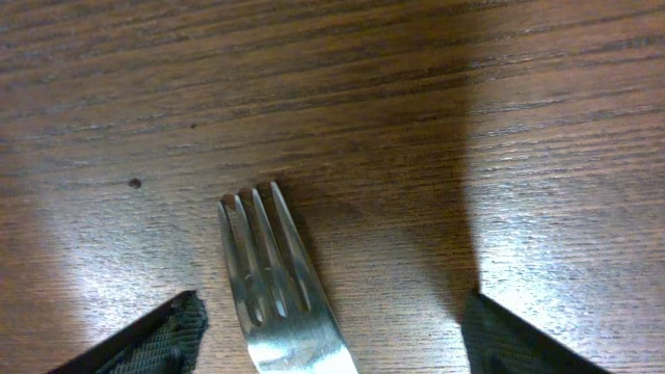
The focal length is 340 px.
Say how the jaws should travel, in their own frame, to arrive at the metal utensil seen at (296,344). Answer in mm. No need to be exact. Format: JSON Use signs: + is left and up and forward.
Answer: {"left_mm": 9, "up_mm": -7, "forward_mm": -6}
